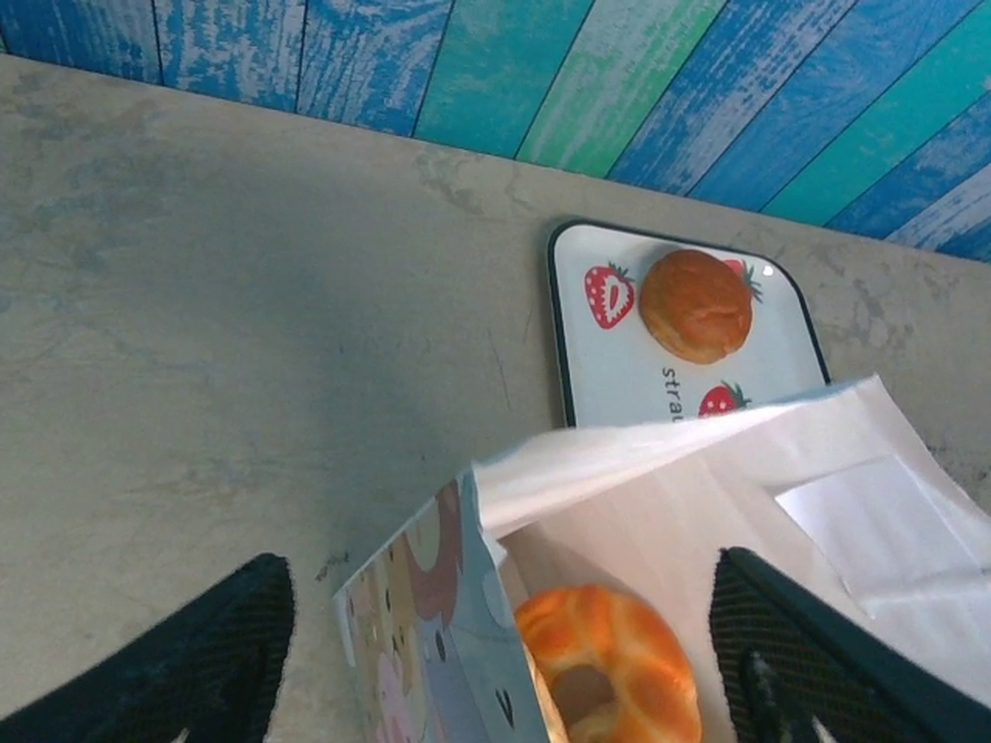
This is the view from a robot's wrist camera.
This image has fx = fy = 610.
Scanning sideways across the image, starting from which edge, right or left, would the round bun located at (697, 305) turn up sooner?
right
Mirror this picture across its horizontal midline: is the round bun now left or right of centre?
right
